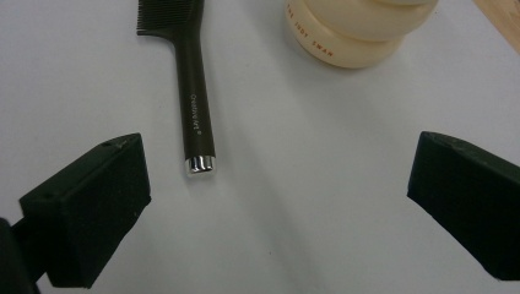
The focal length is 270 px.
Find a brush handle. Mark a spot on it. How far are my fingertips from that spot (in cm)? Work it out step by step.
Where the fingertips would meet: pixel (280, 162), depth ≈ 11.2 cm
Brush handle: pixel (199, 147), depth ≈ 16.0 cm
Forward = object depth - fingertip depth = 16.0 - 11.2 = 4.8 cm
Right of the fingertips ≈ -4.5 cm
Down from the fingertips ≈ -0.6 cm
Total distance = √(forward² + right² + down²) = √(4.8² + (-4.5)² + (-0.6)²) = 6.6 cm
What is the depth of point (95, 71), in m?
0.186
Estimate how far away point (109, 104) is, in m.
0.181
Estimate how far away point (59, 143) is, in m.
0.168
